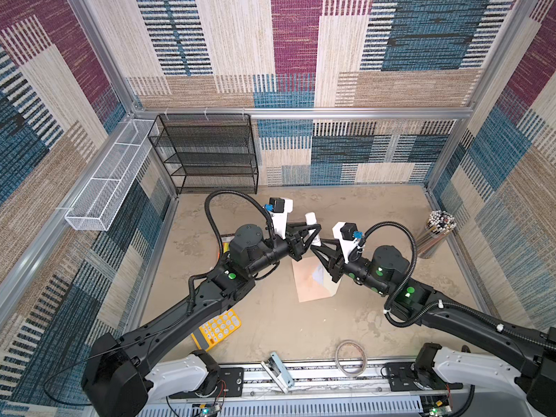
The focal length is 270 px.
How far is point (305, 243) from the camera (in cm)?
64.9
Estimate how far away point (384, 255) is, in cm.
54.5
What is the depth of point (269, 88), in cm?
90.7
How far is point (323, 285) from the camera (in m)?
0.927
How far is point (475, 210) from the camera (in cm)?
97.2
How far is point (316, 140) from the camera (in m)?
1.083
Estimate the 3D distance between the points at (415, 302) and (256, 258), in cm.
33.8
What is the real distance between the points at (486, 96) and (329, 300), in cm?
86.7
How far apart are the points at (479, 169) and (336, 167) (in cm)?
52.8
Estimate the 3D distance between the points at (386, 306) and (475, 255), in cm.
63.7
